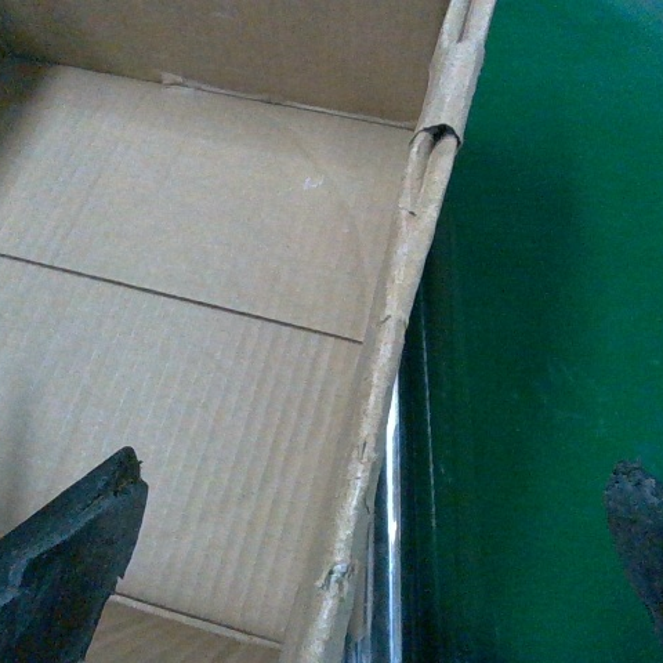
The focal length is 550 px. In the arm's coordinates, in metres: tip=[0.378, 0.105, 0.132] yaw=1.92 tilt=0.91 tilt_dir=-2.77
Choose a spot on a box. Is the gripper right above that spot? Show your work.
Box: at (155, 213)
Going straight down, the gripper lands at: (372, 468)
Gap right in the picture ≈ -0.116 m
Gap up in the picture ≈ 0.174 m
Picture right, in the arm's axes = (cos(yaw), sin(yaw)) = (cos(1.92), sin(1.92)) = (-0.342, 0.940)
Picture up, in the arm's axes = (-sin(yaw), cos(yaw)) = (-0.940, -0.342)
Move = gap right * picture right + gap up * picture up = -0.116 * (-0.342, 0.940) + 0.174 * (-0.940, -0.342) = (-0.124, -0.169) m
Target = tip + move = (0.378, 0.105) + (-0.124, -0.169) = (0.254, -0.064) m
Distance to move = sqrt((-0.124)^2 + (-0.169)^2) = 0.210 m
Lined up (within 0.02 m)? 0.210 >= 0.02, so no
